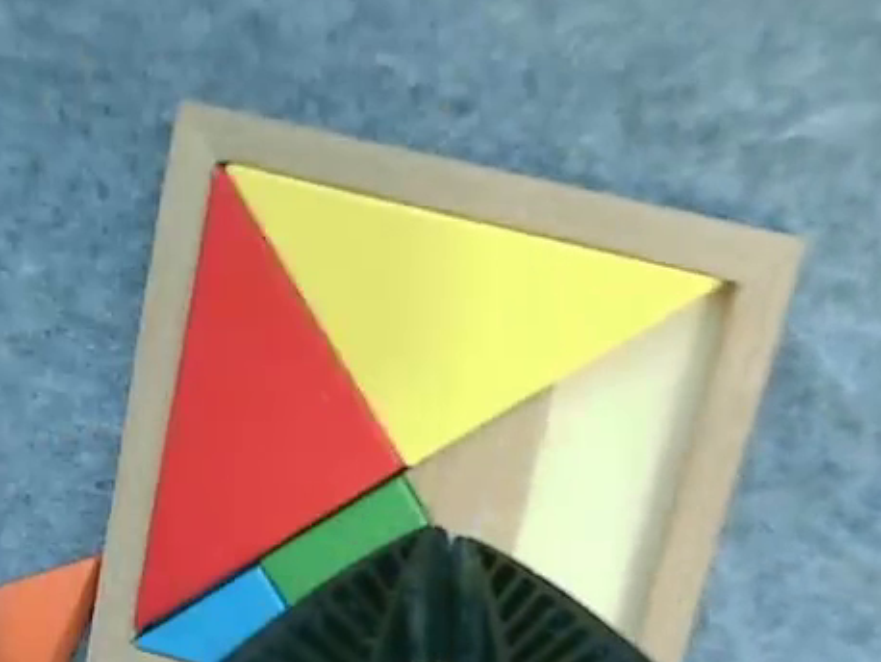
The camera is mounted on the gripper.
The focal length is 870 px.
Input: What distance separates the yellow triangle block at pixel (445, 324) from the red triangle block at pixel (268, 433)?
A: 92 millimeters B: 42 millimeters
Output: B
